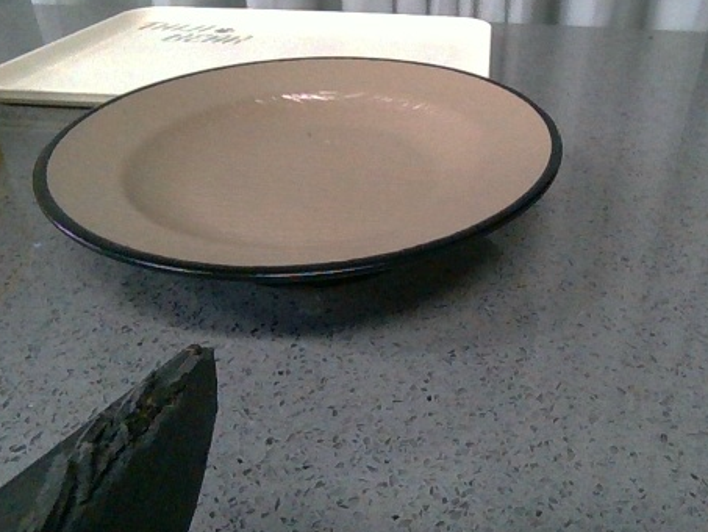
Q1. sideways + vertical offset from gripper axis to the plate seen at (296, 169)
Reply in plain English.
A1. To line the gripper up with the plate seen at (296, 169) in its own frame, it should move 63 mm left and 63 mm down.

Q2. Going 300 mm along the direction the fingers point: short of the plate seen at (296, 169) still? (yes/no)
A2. No

